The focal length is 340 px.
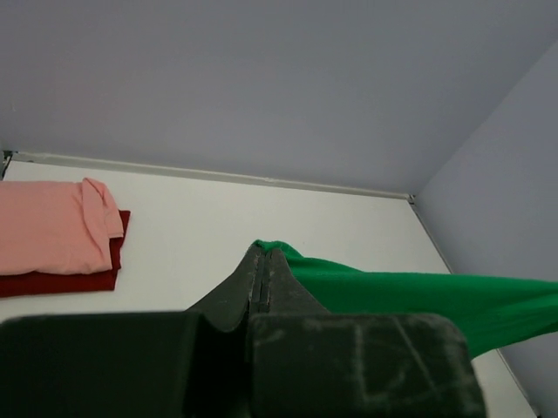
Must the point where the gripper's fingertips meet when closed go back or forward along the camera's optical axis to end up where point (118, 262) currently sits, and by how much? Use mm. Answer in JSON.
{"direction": "forward", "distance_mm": 489}

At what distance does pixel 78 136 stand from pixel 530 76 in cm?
111.5

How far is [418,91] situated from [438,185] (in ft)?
1.267

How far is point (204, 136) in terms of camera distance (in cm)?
82.2

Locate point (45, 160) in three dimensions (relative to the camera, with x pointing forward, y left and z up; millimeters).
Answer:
(756, 528, 120)

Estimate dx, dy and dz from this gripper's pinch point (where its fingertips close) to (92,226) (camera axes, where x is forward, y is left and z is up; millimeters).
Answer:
(476, 342, -8)

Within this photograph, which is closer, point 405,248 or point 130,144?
point 130,144

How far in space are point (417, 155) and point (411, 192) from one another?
0.177m

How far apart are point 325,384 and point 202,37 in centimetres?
72.6

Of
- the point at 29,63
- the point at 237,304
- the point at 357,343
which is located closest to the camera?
the point at 357,343

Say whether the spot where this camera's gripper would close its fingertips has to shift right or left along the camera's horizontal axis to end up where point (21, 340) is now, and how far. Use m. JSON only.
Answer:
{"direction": "left", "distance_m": 0.019}

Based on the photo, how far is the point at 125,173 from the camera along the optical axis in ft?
2.622

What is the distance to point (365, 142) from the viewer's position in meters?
0.948

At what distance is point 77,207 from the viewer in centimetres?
64.0

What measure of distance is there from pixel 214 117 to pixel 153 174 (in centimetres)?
20.7

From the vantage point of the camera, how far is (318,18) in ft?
2.171

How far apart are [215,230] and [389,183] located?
0.614 metres

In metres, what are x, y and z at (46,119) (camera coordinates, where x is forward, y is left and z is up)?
(0.709, 0.493, 0.198)

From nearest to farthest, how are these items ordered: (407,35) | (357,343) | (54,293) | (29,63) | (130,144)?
(357,343) → (54,293) → (29,63) → (407,35) → (130,144)

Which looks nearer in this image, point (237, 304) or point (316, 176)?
point (237, 304)

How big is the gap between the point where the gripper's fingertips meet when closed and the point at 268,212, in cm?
73.2

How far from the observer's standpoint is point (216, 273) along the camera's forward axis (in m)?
0.708

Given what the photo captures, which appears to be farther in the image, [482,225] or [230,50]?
[482,225]

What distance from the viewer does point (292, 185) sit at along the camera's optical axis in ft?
3.233

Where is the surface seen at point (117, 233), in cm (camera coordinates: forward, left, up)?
(65.8, 31.8, -3.8)

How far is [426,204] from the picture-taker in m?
1.156

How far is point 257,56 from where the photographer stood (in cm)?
69.6
